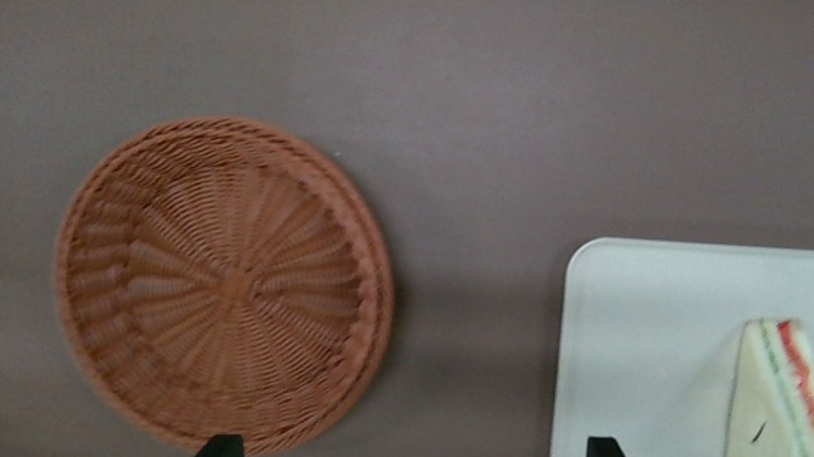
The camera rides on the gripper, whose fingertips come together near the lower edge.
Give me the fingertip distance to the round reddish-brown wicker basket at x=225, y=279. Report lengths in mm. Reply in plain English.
418 mm from the fingertips.

